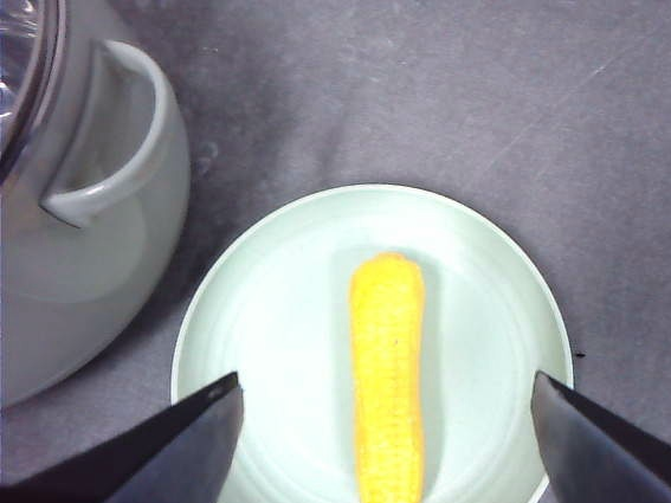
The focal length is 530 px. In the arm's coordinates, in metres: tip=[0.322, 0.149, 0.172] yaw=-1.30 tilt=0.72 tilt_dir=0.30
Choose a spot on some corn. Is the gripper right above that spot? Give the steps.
Corn: at (387, 283)
Where the gripper would land: (390, 428)
Error right in the image: about -0.002 m
Error up in the image: about 0.070 m
Image right, in the arm's axes = (cos(yaw), sin(yaw)) = (cos(-1.30), sin(-1.30)) = (0.267, -0.964)
Image up, in the arm's axes = (-sin(yaw), cos(yaw)) = (0.964, 0.267)
Move = error right * image right + error up * image up = -0.002 * (0.267, -0.964) + 0.070 * (0.964, 0.267) = (0.067, 0.021) m
Target = tip + move = (0.322, 0.149) + (0.067, 0.021) = (0.389, 0.170) m
Distance to move = sqrt(0.067^2 + 0.021^2) = 0.070 m
Lined up (within 0.02 m)? 0.070 >= 0.02, so no
